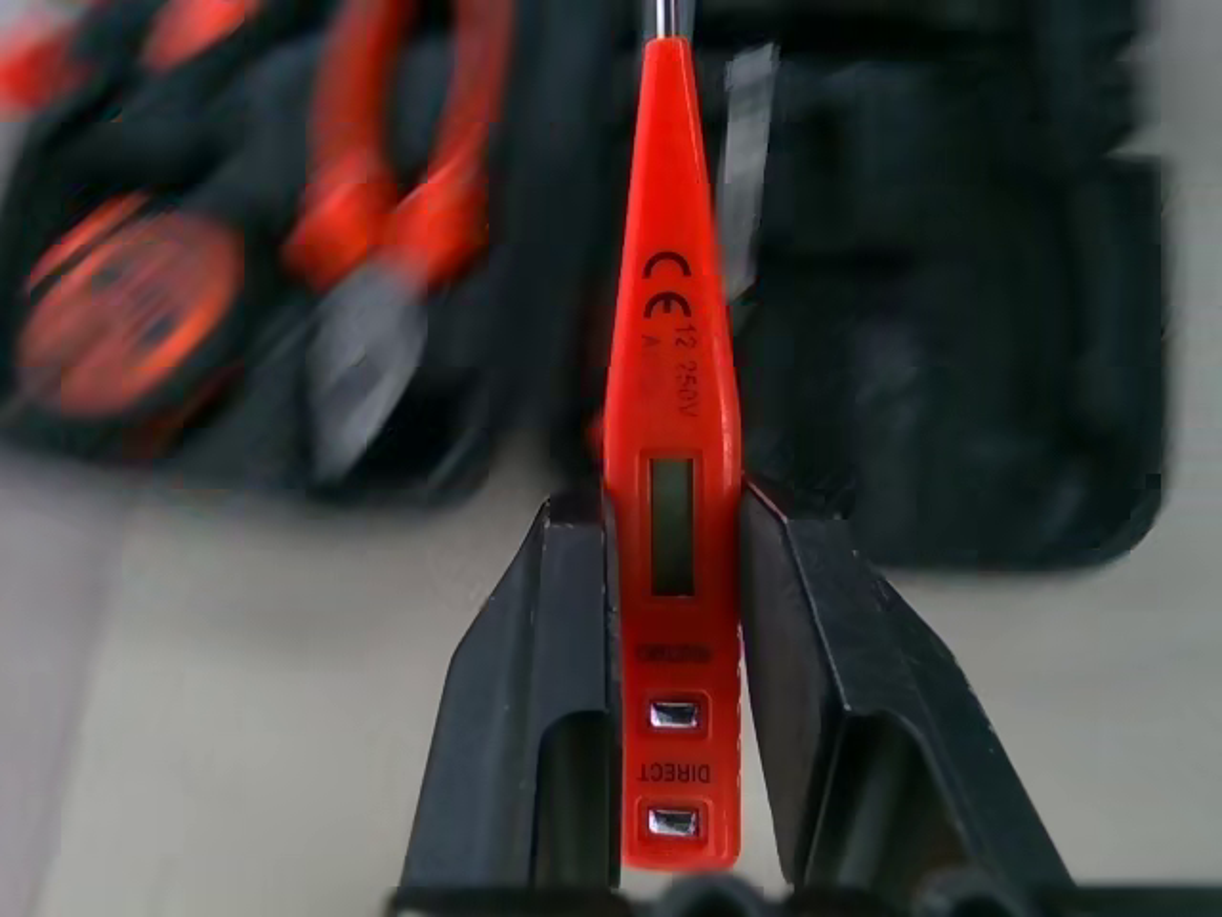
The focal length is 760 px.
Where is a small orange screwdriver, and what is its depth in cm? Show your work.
Pixel: (671, 480)
Edges: (606, 435), (739, 435)
Size in the image = 739 - 606 = 133 px
Physical size ≈ 1.6 cm
Depth = focal length * physical size / size in the image = 760 * 1.6 / 133 = 9.1 cm
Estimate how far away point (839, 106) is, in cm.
19.4
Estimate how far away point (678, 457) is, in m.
0.09
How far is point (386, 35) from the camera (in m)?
0.20
